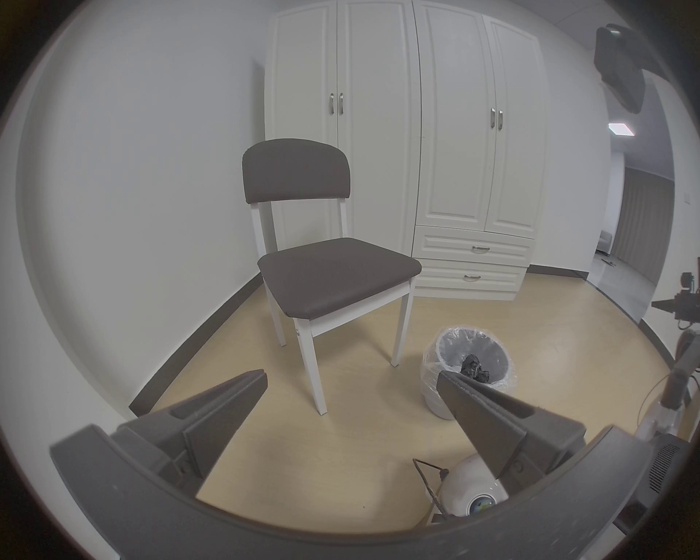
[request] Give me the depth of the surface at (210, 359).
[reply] 69.2 cm
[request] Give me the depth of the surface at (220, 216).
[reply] 86.0 cm
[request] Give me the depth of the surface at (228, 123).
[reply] 74.5 cm
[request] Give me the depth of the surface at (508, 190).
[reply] 75.9 cm
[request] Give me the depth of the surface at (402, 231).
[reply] 96.5 cm
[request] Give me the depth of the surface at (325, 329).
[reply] 38.6 cm
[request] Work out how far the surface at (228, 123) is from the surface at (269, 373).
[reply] 129.9 cm
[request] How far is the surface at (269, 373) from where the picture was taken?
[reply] 67.0 cm
